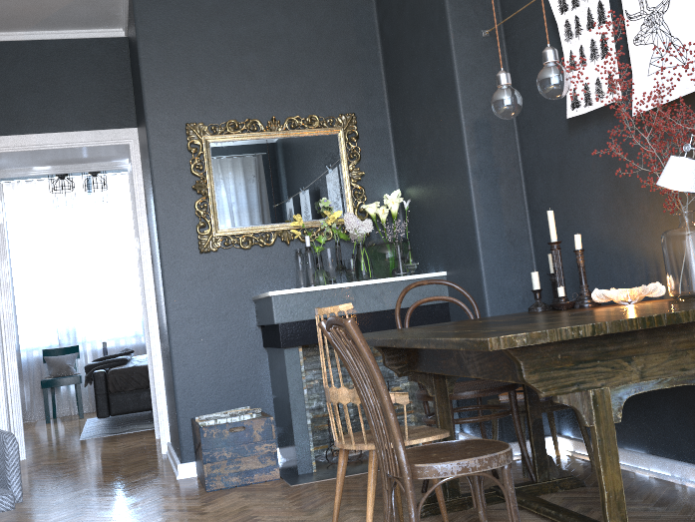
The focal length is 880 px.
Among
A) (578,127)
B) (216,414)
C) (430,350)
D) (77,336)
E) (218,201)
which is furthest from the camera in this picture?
(77,336)

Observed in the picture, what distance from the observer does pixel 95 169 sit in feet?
23.2

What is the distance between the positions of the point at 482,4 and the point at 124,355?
5401mm

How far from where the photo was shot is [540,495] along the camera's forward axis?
3.54 metres

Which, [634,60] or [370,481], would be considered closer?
[370,481]

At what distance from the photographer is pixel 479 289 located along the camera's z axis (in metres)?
4.48

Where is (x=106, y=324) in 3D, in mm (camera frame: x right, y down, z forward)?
(-2848, 752, 10492)

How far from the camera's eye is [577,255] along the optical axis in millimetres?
3515

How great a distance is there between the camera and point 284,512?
3.83 m

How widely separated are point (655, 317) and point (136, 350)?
29.6ft

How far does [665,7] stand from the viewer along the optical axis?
3.12 meters

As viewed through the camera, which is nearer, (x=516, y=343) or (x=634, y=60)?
(x=516, y=343)

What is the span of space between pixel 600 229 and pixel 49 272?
7979 millimetres

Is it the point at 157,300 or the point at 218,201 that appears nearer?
the point at 218,201

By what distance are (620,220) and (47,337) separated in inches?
321

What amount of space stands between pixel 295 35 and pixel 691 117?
308cm

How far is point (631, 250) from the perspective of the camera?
12.0 ft

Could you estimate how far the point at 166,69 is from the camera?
205 inches

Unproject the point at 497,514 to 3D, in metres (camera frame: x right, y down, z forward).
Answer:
(0.56, 0.95, 3.33)

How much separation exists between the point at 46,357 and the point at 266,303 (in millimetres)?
6151

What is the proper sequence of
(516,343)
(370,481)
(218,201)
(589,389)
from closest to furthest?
(516,343)
(589,389)
(370,481)
(218,201)

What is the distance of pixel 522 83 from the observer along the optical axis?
14.5 ft

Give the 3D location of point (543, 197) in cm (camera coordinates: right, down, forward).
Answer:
(97, -31, 434)
